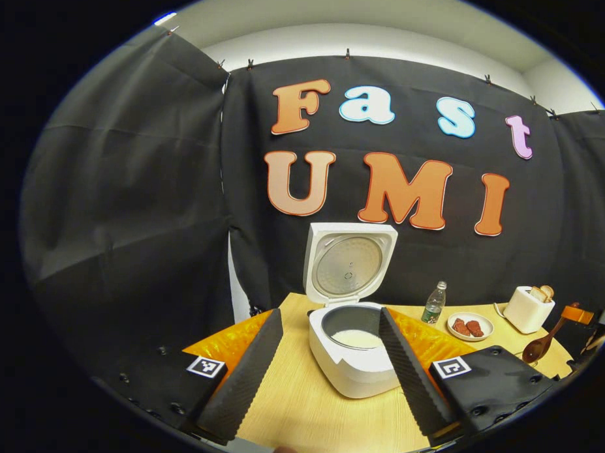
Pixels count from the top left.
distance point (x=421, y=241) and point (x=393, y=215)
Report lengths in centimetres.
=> Approximately 16.6 cm
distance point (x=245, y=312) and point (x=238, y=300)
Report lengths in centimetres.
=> Approximately 12.3 cm
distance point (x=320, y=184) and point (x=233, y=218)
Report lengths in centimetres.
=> Approximately 49.2 cm
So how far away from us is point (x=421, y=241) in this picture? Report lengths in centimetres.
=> Approximately 72.1 cm
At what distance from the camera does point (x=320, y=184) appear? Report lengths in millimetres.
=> Approximately 844 mm
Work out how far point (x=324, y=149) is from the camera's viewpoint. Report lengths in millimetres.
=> Approximately 810 mm
